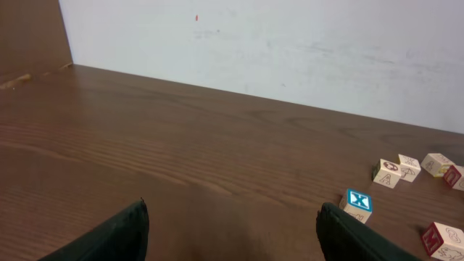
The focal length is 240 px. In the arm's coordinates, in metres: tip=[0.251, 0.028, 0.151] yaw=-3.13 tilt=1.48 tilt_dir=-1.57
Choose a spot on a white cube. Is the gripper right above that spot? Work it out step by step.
White cube: at (409, 166)
Spot straight below the gripper: below the picture
Gap right in the picture ≈ 0.305 m
Gap up in the picture ≈ 0.229 m
Picture right, in the arm's axes = (cos(yaw), sin(yaw)) = (cos(-3.13), sin(-3.13)) = (-1.000, -0.012)
Picture up, in the arm's axes = (-sin(yaw), cos(yaw)) = (0.012, -1.000)
Move = gap right × picture right + gap up × picture up = 0.305 × (-1.000, -0.012) + 0.229 × (0.012, -1.000) = (-0.302, -0.233) m
Goal = tip + move = (0.251, 0.028) + (-0.302, -0.233) = (-0.051, -0.205) m
Length of the move = √((-0.302)² + (-0.233)²) = 0.381 m
Lined up (within 0.02 m)? 0.381 ≥ 0.02, so no
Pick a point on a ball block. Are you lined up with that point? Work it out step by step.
Ball block: at (386, 172)
Spot straight below the gripper: below the picture
Gap right in the picture ≈ 0.257 m
Gap up in the picture ≈ 0.214 m
Picture right, in the arm's axes = (cos(yaw), sin(yaw)) = (cos(-3.13), sin(-3.13)) = (-1.000, -0.012)
Picture up, in the arm's axes = (-sin(yaw), cos(yaw)) = (0.012, -1.000)
Move = gap right × picture right + gap up × picture up = 0.257 × (-1.000, -0.012) + 0.214 × (0.012, -1.000) = (-0.254, -0.217) m
Goal = tip + move = (0.251, 0.028) + (-0.254, -0.217) = (-0.003, -0.189) m
Length of the move = √((-0.254)² + (-0.217)²) = 0.334 m
Lined up (within 0.02 m)? 0.334 ≥ 0.02, so no
